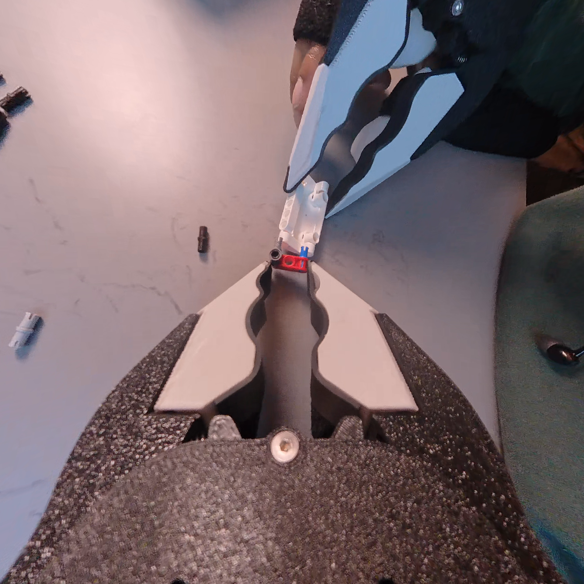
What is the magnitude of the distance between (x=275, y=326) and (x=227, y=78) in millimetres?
187

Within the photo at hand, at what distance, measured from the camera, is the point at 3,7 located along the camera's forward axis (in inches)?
5.81

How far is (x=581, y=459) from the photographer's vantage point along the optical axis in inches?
5.90

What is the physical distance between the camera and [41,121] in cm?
14.0

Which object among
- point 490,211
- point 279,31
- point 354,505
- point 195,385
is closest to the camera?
point 354,505

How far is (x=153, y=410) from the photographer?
63 mm

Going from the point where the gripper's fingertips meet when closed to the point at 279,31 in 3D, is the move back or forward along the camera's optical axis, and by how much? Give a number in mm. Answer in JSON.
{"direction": "forward", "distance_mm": 56}

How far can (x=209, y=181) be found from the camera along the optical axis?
16.2cm

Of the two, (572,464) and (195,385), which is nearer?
(195,385)

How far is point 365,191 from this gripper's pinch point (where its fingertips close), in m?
0.07

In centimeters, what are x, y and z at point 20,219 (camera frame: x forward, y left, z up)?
(12.7, 14.0, 3.8)

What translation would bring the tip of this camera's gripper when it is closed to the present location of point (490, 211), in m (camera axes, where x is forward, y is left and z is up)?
(0.082, -0.190, 0.063)

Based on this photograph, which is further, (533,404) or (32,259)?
(533,404)

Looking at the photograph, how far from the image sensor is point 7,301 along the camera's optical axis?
0.12 metres

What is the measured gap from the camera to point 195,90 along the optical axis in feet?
0.57

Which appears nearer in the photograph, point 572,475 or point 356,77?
point 356,77

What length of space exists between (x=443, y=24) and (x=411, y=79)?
0.02 m

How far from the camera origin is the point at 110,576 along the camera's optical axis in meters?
0.04

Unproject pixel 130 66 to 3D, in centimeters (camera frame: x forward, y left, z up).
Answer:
(16.3, 10.7, 15.0)

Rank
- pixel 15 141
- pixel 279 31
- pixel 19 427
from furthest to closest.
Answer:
pixel 279 31 > pixel 15 141 > pixel 19 427

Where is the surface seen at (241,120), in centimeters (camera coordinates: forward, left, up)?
(17.9, 3.7, 12.5)

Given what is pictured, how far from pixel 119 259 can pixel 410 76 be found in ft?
0.67

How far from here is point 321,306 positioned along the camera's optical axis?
0.10 meters

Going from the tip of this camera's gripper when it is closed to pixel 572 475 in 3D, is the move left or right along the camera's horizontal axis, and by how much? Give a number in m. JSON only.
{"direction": "right", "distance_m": 0.173}

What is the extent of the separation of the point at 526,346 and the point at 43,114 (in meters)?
0.36

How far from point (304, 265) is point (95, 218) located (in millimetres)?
121

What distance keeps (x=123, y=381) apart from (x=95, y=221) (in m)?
0.11
